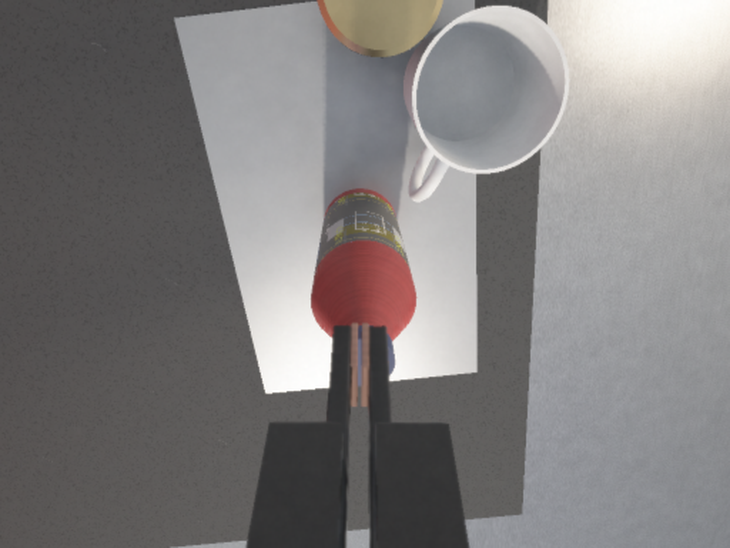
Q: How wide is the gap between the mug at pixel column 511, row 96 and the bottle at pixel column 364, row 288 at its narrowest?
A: 1 inch
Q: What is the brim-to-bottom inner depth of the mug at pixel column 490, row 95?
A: 4 inches
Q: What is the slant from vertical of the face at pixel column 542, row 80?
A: 2°
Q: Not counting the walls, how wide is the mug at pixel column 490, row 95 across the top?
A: 4 inches
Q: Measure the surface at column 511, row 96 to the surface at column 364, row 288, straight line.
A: 9 inches
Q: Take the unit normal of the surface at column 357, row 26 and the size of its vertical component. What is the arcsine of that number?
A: 90°
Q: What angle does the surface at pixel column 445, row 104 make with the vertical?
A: 90°
